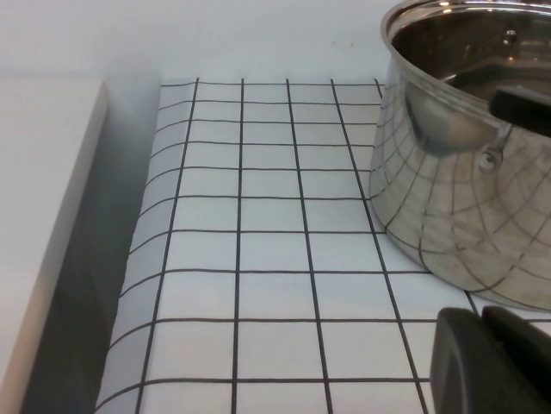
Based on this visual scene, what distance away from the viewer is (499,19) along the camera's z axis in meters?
0.411

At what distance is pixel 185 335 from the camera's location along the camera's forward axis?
30.3 centimetres

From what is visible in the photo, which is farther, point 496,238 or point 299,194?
point 299,194

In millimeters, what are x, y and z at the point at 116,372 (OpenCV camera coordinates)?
(-86, 88, 290)

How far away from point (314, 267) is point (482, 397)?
275 millimetres

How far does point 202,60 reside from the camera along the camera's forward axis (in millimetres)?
576

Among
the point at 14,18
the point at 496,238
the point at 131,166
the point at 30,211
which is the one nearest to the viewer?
the point at 496,238

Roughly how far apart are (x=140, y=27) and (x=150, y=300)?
1.122 ft

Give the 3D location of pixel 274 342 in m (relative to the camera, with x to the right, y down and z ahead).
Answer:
(0.001, 0.075, 0.301)

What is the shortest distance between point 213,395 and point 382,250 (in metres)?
0.156

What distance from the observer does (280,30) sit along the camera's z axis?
554 mm

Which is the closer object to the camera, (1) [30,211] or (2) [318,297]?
(2) [318,297]

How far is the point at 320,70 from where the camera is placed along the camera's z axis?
0.583 m

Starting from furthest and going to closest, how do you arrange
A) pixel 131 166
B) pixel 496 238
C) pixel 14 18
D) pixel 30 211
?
pixel 131 166, pixel 14 18, pixel 30 211, pixel 496 238

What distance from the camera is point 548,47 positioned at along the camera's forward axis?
420 millimetres

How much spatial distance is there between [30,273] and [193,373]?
0.143 metres

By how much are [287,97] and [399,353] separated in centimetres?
32.6

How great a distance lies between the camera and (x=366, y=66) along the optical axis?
0.582 m

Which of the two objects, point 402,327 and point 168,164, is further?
point 168,164

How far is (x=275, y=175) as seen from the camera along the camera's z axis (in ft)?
1.425

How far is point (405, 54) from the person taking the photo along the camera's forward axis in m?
0.380

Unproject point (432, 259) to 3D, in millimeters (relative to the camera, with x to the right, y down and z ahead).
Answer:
(103, 29, 335)

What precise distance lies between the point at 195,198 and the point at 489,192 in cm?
21.6
